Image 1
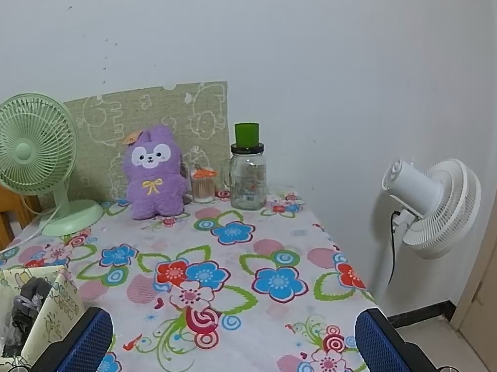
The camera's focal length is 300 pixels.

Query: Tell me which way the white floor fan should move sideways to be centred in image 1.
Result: Left.
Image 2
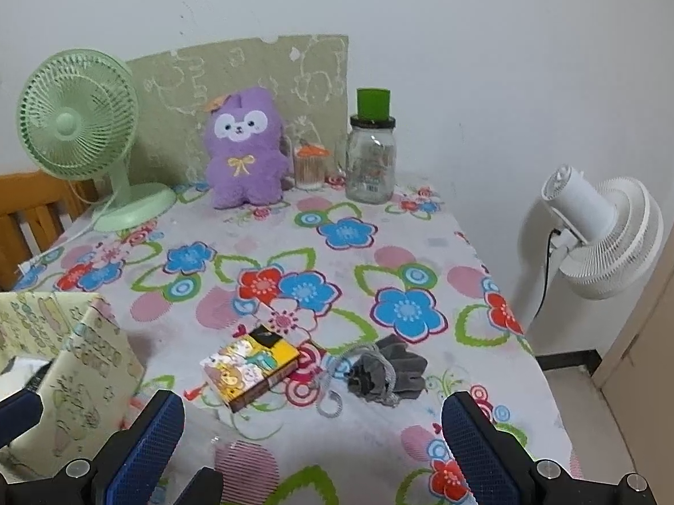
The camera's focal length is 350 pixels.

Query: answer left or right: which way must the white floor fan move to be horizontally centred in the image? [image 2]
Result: Left.
